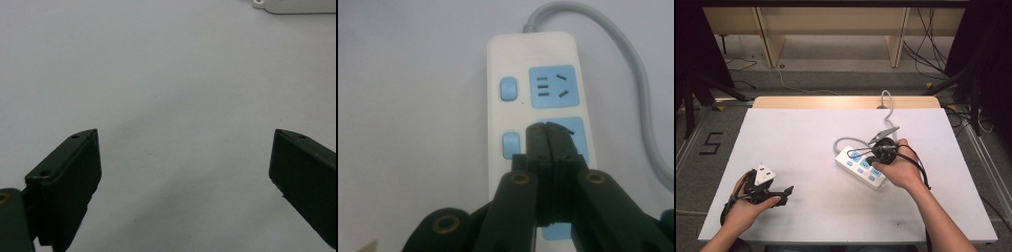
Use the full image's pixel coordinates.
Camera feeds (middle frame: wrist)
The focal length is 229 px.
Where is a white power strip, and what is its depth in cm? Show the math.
Pixel: (533, 52)
Edges: (489, 116), (586, 111)
Span in pixels = √((586 - 489)² + (116 - 111)²) = 97 px
Physical span ≈ 6.9 cm
Distance = focal length · physical span / span in pixels = 229 · 6.9 / 97 = 16.3 cm
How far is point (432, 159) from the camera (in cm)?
17.9
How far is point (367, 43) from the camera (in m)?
0.216
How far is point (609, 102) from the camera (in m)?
0.194
